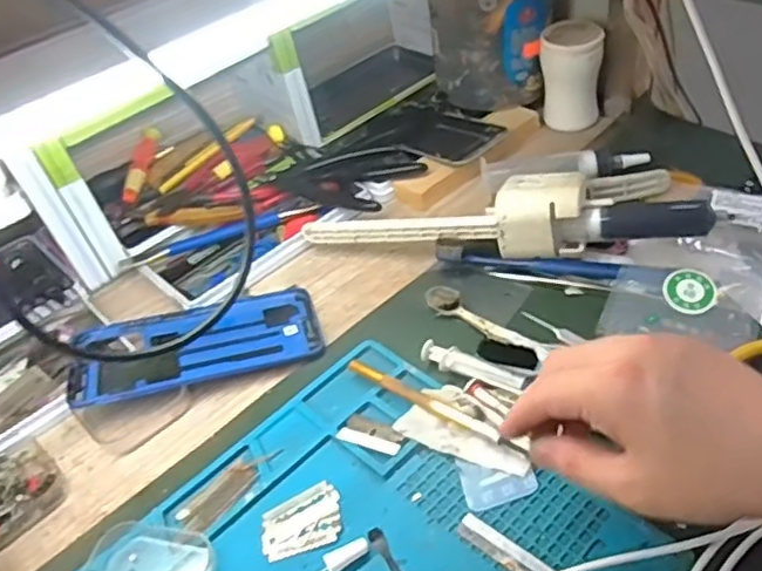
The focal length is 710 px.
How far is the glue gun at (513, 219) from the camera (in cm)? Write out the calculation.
Endpoints: (303, 229), (712, 206)
Physical span ≈ 30.5 cm
Apparent span = √((712 − 303)² + (229 − 206)²) = 410 px
Depth = focal length × physical span ÷ apparent span = 710 × 30.5 ÷ 410 = 52.8 cm
